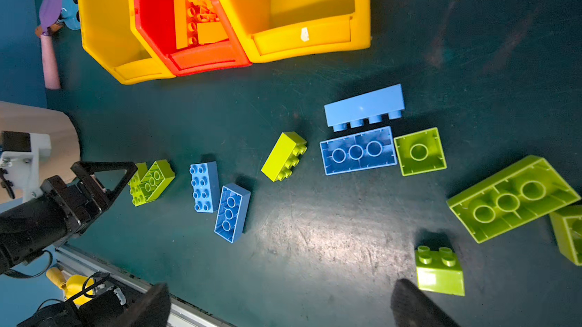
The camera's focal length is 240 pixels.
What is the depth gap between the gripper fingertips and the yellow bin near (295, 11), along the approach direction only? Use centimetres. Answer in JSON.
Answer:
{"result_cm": 22.9}
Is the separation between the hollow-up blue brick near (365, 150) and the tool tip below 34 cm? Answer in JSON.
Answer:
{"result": true}
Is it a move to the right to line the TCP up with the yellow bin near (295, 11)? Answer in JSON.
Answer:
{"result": true}
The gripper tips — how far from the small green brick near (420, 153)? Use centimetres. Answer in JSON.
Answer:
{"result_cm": 17.1}
